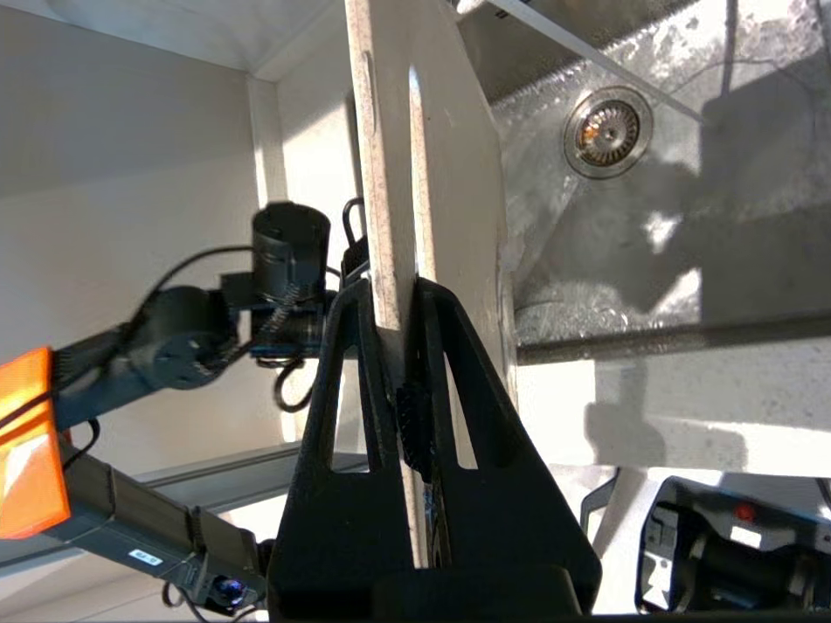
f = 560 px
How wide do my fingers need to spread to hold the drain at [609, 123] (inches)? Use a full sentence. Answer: To grasp the drain at [609, 123], the gripper must open about 4.5in.
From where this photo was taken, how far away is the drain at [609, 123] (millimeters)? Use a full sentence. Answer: The estimated depth of the drain at [609, 123] from the camera is 745mm.
